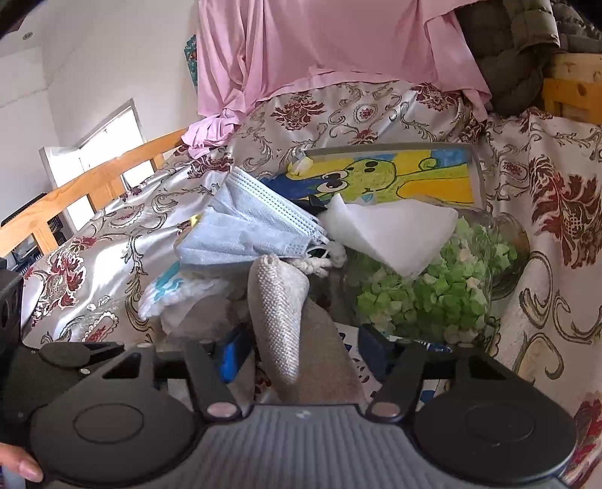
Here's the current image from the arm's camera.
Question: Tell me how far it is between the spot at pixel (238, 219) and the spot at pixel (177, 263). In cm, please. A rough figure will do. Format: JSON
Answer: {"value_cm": 9}

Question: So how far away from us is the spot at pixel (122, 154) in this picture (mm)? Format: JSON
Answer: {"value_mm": 597}

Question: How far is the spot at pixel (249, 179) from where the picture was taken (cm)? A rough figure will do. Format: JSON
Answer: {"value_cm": 19}

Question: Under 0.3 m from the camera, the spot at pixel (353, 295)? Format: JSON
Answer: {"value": true}

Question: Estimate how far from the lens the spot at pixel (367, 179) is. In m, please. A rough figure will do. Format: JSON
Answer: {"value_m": 0.44}

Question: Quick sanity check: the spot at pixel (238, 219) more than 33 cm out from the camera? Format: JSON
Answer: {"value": false}

